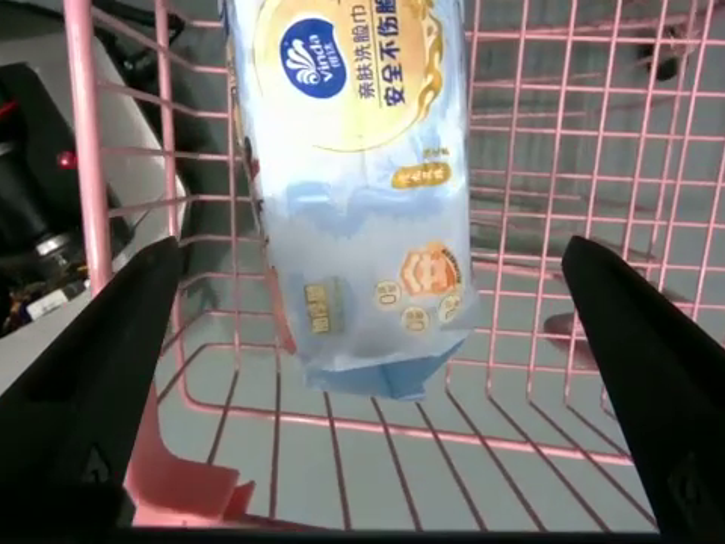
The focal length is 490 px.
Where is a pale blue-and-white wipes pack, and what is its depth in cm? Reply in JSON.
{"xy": [355, 180], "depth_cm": 16.5}
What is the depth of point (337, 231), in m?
0.17
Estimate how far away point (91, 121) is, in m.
0.16
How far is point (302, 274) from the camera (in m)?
0.17
